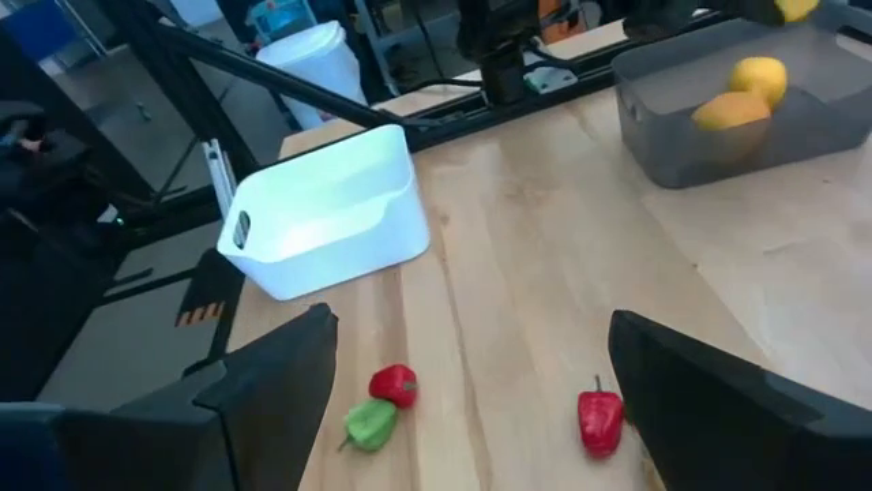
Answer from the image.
**Question:** Please estimate the fingertips' distance from the green pepper at [371, 420]. In mm, please.
**Answer:** The green pepper at [371, 420] is 229 mm away.

**Question:** Please estimate the fingertips' distance from the yellow fruit at [758, 77]. In mm, please.
**Answer:** The yellow fruit at [758, 77] is 432 mm away.

**Question:** Please estimate the fingertips' distance from the small red pepper at [391, 383]. In mm, please.
**Answer:** The small red pepper at [391, 383] is 229 mm away.

